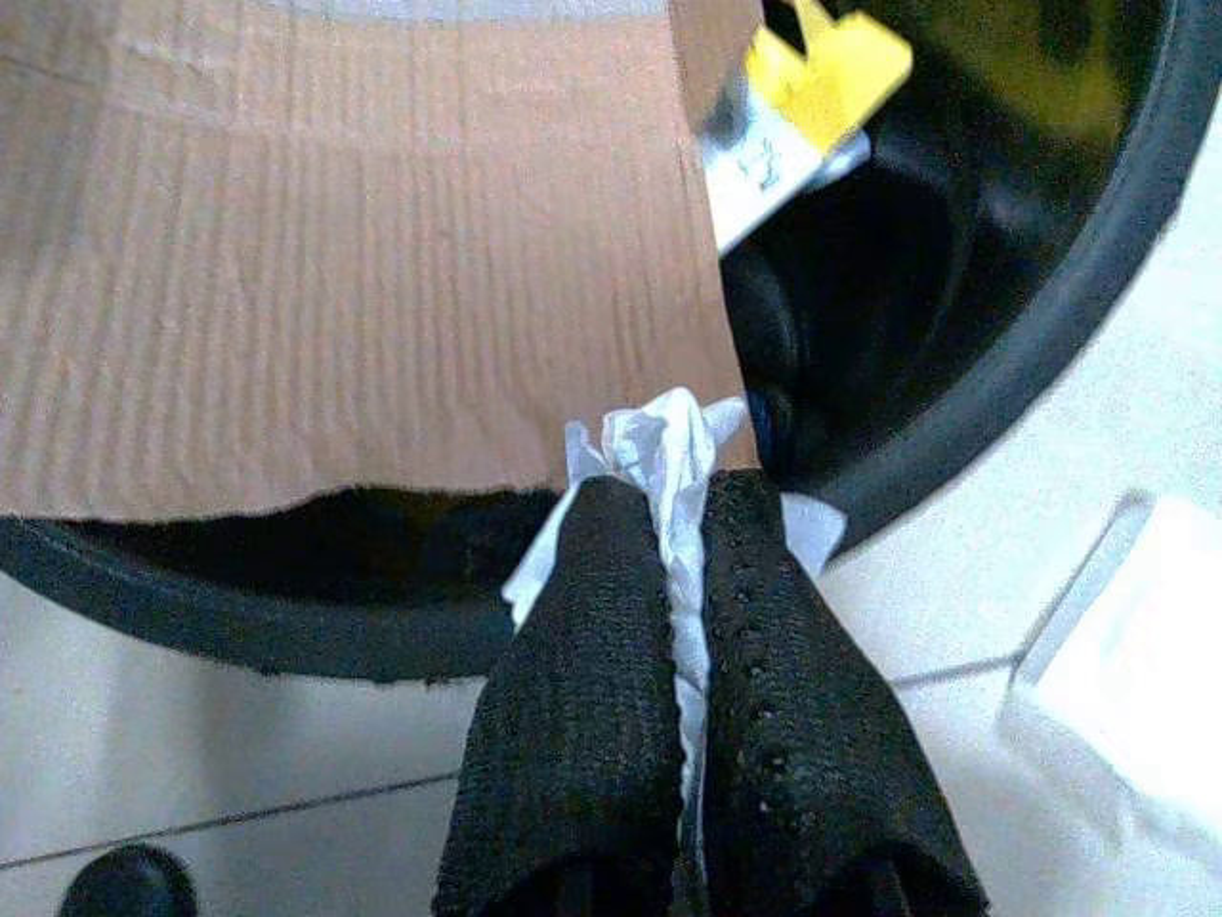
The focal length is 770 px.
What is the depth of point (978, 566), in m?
0.384
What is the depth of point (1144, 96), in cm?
12.7
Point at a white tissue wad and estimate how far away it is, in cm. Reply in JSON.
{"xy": [1114, 698], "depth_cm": 35.2}
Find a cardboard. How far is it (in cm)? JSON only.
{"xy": [325, 247], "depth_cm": 17.8}
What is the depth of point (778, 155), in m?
0.226
